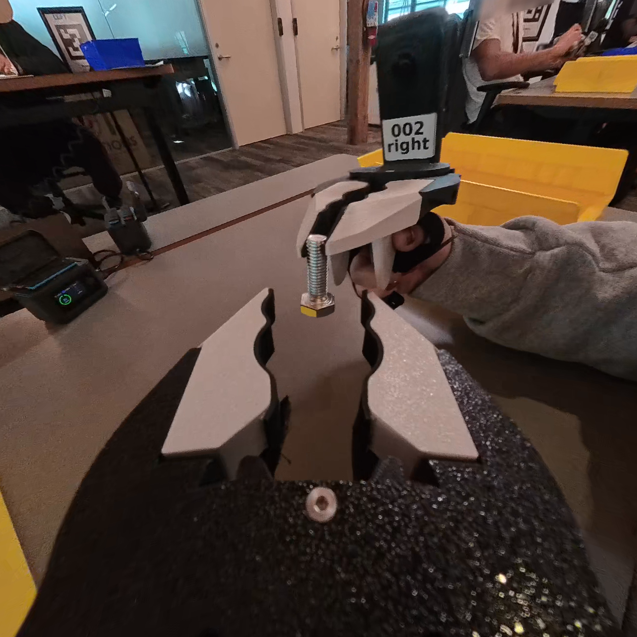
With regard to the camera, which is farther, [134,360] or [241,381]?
[134,360]

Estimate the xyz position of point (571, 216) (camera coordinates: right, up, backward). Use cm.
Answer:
(25.2, 10.1, -26.6)

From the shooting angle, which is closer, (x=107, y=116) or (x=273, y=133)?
(x=107, y=116)

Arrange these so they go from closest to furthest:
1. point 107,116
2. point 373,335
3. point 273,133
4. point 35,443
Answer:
point 373,335, point 35,443, point 107,116, point 273,133

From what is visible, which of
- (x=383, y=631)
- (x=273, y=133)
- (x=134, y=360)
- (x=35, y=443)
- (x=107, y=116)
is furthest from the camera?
(x=273, y=133)

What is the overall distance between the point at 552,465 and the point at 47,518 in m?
0.358

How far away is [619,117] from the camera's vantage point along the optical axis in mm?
1079

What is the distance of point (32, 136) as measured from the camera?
1.119 m

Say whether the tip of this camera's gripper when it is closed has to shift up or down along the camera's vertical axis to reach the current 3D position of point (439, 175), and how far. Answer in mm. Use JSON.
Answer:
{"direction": "up", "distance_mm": 80}

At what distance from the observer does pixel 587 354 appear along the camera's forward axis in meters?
0.223

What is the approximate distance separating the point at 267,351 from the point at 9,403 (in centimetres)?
32.0

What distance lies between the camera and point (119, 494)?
0.054m

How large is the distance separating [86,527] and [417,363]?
3.44 inches

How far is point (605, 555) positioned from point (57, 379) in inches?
17.97

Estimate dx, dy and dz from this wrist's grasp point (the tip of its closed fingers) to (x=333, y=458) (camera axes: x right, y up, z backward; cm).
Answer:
(1.2, -12.2, -5.2)

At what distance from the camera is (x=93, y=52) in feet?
4.265

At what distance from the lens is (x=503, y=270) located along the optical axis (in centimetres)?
21.3

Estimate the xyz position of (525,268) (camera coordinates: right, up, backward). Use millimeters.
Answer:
(162, 39, -210)

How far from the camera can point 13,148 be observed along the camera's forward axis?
3.760ft

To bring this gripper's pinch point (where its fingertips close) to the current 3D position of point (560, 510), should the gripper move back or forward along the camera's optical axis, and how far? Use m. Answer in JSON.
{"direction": "back", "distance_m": 0.100}

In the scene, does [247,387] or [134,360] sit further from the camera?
[134,360]

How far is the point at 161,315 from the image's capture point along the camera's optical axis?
333 millimetres

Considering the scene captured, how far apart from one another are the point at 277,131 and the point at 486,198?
463.9 cm

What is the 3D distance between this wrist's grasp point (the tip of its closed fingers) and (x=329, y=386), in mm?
124

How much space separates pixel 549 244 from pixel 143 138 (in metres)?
4.218

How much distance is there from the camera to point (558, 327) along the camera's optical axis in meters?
0.216

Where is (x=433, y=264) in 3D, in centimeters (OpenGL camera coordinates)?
(9.4, 4.4, -21.8)
